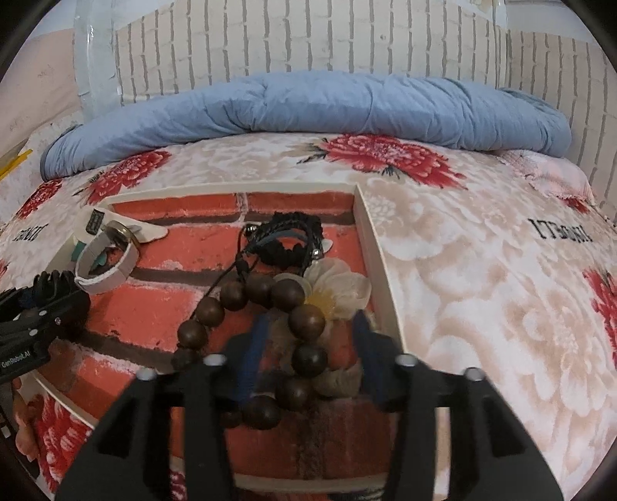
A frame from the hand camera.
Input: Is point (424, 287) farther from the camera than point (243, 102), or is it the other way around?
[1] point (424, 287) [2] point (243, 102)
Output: [2]
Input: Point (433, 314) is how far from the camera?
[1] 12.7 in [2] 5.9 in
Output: [2]
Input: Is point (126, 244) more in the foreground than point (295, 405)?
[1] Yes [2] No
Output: [2]
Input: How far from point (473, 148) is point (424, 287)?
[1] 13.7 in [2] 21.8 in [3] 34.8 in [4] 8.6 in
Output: [2]
